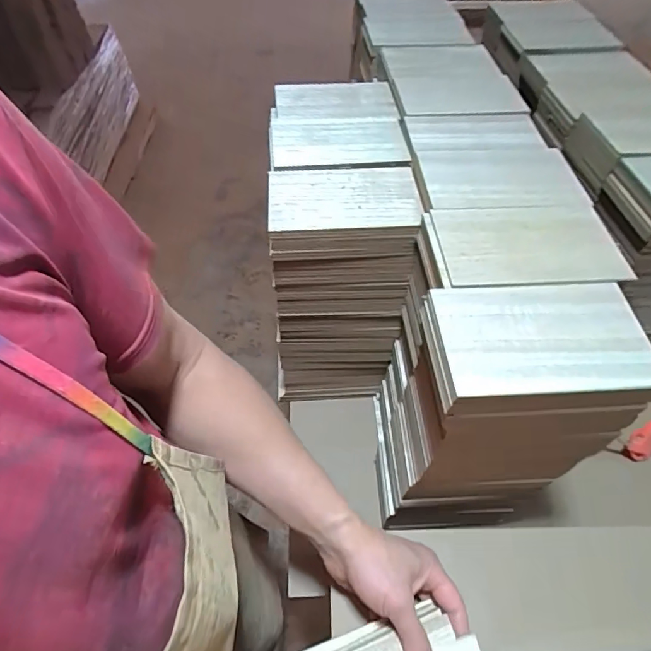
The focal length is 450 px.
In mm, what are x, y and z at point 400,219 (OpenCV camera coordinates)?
(76, -107, 458)

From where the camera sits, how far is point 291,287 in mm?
521

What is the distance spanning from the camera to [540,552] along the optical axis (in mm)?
508

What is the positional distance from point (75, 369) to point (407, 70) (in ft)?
2.232

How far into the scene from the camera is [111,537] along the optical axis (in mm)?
224

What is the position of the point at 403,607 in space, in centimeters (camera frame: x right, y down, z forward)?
(6.8, 24.7, 39.5)

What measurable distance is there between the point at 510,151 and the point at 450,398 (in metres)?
0.340

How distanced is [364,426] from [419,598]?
33.8 cm

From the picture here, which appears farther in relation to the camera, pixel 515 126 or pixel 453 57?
pixel 453 57

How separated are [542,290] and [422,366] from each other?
138 millimetres

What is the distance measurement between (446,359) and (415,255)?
0.587 ft

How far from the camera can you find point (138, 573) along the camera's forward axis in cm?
26.0

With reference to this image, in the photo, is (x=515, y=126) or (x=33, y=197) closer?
(x=33, y=197)

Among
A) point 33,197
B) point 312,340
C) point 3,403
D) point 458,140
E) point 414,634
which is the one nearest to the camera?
point 3,403

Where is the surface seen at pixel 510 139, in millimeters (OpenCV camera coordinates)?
(222, -224, 543)

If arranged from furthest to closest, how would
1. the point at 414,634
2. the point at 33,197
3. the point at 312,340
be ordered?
the point at 312,340, the point at 414,634, the point at 33,197

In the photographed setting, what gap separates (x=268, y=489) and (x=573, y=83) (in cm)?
75.4

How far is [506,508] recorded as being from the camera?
1.885 ft

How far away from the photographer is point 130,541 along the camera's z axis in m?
0.249

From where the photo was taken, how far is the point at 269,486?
16.59 inches

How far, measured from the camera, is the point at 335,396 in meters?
0.762

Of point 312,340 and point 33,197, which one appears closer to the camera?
point 33,197

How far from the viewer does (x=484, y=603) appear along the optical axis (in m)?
0.480
